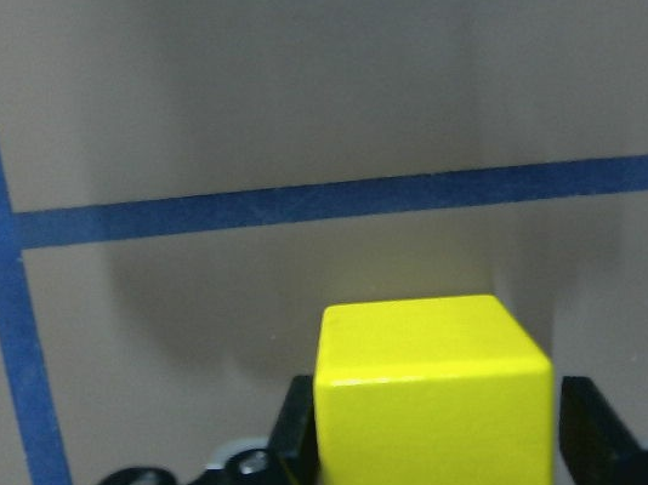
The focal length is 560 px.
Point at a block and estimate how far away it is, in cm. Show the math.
Pixel: (435, 393)
Edge pixels: (316, 403), (551, 403)
Apparent span = 551 - 316 = 235 px
Actual span ~ 4.9 cm
Depth = focal length * actual span / apparent span = 560 * 4.9 / 235 = 11.7 cm
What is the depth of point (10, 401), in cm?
15.7
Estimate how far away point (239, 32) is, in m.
0.14
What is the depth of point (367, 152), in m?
0.15
